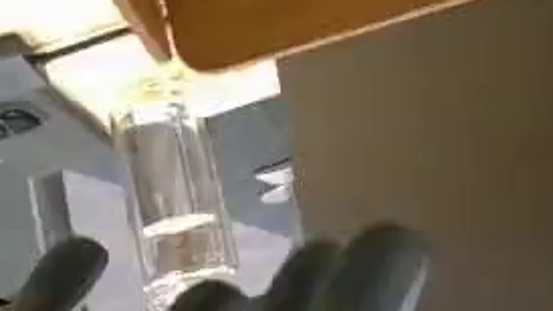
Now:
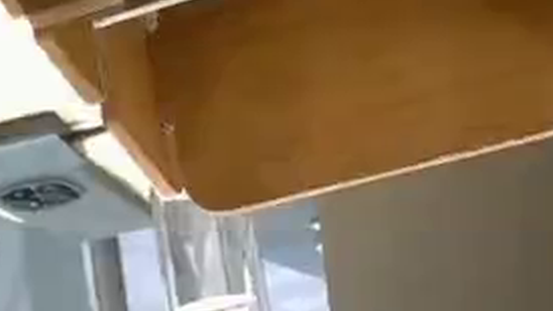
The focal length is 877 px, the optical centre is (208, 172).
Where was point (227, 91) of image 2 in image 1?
out of view
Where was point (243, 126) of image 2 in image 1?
out of view
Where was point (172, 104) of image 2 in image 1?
out of view
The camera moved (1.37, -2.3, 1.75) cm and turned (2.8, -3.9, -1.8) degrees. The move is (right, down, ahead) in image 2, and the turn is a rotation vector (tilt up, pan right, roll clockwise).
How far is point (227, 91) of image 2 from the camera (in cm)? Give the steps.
Same point in image 1: out of view, so can't triangulate
Depth ≈ 20.4 cm
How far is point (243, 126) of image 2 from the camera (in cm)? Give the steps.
Same point in image 1: out of view, so can't triangulate
Depth ≈ 20.0 cm
